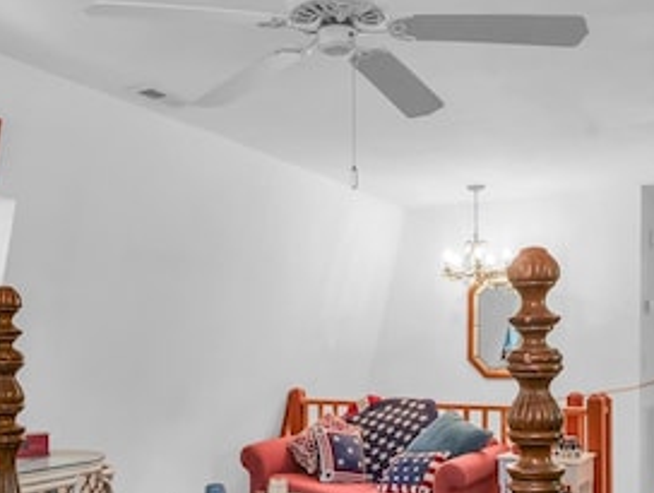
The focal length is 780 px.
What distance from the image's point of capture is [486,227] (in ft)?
20.2

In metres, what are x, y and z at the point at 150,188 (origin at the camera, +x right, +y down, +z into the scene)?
(-0.90, -0.27, 4.08)

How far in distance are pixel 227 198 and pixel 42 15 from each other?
70.5 inches

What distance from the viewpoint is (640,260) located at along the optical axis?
551cm

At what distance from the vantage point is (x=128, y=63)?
3.35 meters

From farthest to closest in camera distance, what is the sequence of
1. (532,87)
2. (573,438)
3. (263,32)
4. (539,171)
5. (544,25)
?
1. (539,171)
2. (573,438)
3. (532,87)
4. (263,32)
5. (544,25)

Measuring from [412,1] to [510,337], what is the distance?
12.2 ft

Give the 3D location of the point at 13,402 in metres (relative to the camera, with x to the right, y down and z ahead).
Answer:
(-0.85, 0.43, 2.09)

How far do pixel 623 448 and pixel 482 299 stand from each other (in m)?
1.57

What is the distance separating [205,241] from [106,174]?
82 centimetres

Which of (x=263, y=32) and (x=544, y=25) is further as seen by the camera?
(x=263, y=32)

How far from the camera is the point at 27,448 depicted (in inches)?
135

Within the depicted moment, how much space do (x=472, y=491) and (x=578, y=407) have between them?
88 centimetres

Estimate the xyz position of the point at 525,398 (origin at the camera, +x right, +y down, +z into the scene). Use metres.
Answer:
(0.35, 0.27, 1.32)

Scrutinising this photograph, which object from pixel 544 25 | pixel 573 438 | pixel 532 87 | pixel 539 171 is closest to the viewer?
pixel 544 25

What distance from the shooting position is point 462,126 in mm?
4229

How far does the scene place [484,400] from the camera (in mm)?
6089

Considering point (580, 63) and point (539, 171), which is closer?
point (580, 63)

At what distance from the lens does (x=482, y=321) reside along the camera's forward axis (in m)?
6.15

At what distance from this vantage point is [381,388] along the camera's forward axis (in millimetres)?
6548

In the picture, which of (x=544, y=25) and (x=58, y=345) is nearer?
(x=544, y=25)

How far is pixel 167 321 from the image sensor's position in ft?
14.3

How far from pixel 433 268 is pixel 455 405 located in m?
1.26
